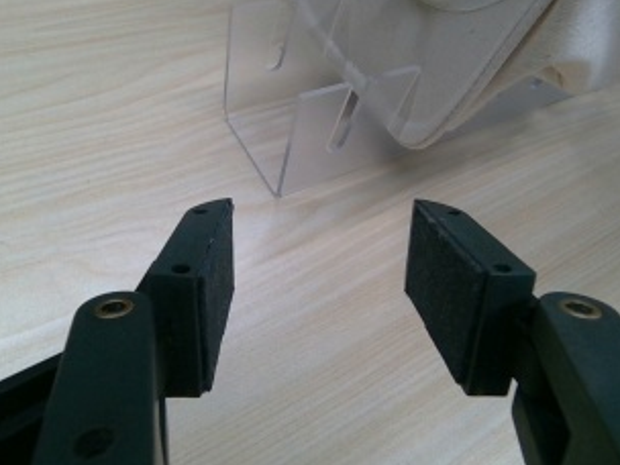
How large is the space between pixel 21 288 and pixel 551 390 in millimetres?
190

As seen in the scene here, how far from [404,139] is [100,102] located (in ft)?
0.55

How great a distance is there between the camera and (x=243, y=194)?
0.746 ft

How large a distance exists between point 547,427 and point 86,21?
322 millimetres

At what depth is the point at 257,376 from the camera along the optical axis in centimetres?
17.8

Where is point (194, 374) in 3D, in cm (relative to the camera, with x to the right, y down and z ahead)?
(-2.2, 2.7, 8.4)

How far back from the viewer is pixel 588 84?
157mm

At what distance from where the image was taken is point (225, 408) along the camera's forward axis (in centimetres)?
16.8

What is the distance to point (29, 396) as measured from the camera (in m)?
0.07

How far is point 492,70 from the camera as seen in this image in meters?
0.14

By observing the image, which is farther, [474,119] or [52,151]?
[474,119]

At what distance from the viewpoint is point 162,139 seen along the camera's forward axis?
236mm

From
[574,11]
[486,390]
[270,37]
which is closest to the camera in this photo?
[486,390]

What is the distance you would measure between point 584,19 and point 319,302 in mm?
139

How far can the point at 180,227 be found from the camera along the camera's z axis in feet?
0.32

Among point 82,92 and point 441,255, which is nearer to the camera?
point 441,255

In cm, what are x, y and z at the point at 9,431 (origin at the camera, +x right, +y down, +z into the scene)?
(-4.4, 2.9, 6.2)

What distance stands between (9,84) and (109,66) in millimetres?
54

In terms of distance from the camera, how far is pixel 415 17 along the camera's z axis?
20.3cm

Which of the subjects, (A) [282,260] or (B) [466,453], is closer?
(B) [466,453]

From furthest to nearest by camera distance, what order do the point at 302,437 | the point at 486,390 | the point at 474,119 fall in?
the point at 474,119 > the point at 302,437 > the point at 486,390

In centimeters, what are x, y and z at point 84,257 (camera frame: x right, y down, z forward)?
(-9.9, 1.1, 19.0)

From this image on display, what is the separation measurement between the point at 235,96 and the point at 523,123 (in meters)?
0.20
